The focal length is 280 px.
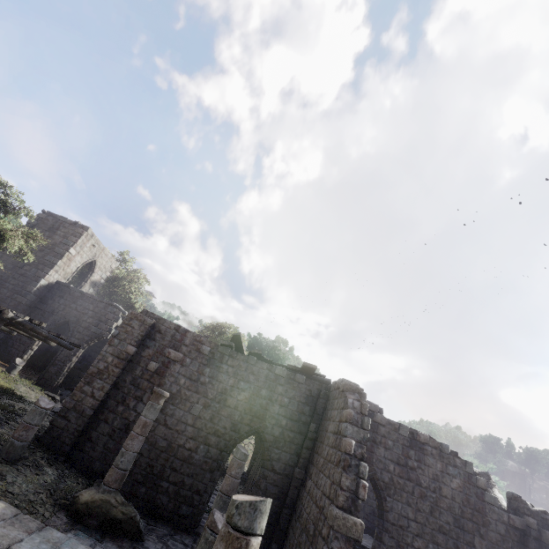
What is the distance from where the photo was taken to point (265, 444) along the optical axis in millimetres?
12176

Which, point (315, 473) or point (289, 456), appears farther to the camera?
point (289, 456)

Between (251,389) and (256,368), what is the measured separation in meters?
0.98

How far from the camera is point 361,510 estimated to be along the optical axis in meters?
19.2

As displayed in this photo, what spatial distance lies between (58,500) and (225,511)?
5.21 m

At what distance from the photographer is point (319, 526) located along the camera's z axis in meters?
7.85

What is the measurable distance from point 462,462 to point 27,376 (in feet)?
84.4

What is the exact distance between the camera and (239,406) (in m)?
12.8

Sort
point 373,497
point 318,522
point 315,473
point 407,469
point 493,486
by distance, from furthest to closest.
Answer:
point 373,497
point 493,486
point 407,469
point 315,473
point 318,522

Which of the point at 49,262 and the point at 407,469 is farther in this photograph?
the point at 49,262

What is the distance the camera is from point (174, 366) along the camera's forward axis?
13283mm

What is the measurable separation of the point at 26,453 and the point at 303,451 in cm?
1028

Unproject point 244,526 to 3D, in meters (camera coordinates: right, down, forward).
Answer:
(-0.35, 2.95, 3.27)

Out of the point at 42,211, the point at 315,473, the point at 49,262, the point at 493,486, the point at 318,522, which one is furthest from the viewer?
the point at 42,211

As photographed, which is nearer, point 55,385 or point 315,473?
point 315,473

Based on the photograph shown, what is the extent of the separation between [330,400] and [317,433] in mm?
1522

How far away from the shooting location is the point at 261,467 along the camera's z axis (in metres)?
12.0

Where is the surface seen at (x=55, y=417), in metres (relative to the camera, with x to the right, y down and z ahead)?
(-9.04, 5.95, 11.66)

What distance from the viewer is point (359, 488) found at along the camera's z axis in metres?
7.40

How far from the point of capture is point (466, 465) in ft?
41.1

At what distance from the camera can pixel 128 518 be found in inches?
336

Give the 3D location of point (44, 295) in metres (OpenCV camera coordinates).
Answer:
(-17.00, 1.64, 20.91)

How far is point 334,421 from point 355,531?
3.60 metres
